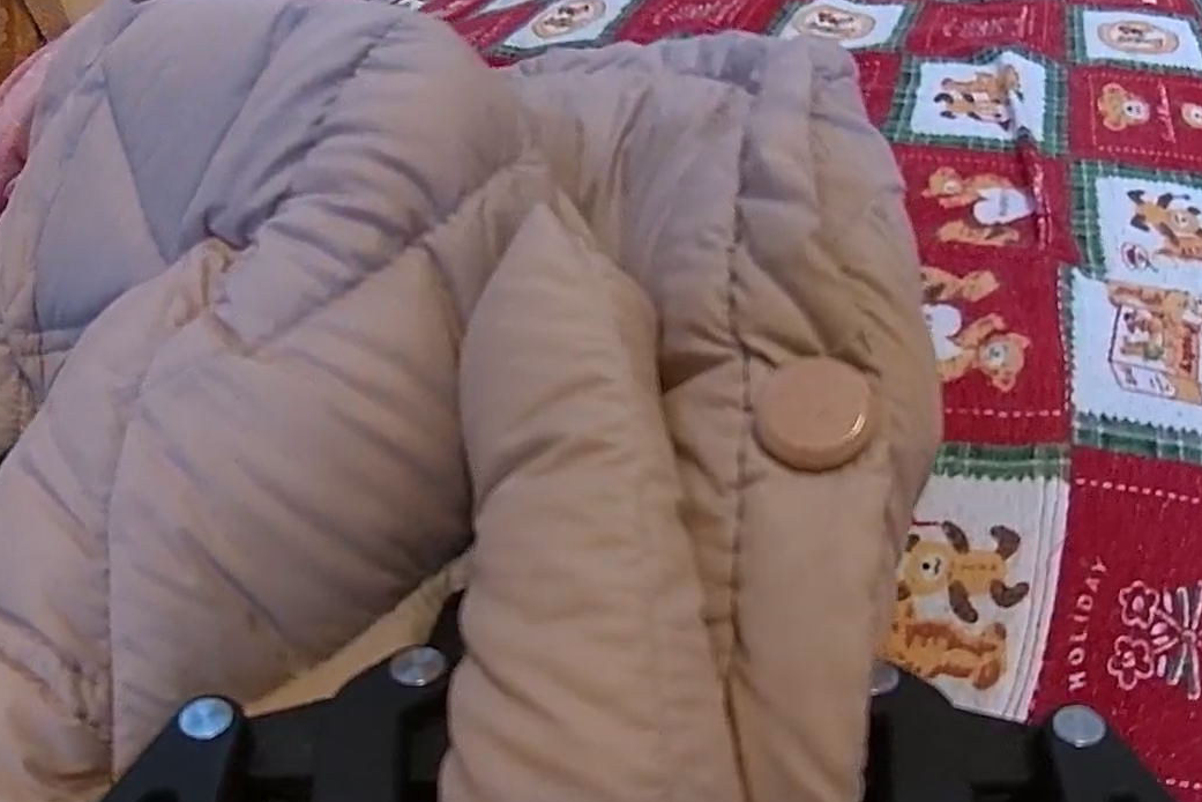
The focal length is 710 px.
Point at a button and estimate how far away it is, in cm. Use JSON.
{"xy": [814, 431], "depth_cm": 8.2}
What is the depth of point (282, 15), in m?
0.130
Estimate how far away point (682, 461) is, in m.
0.085
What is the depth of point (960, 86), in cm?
31.0
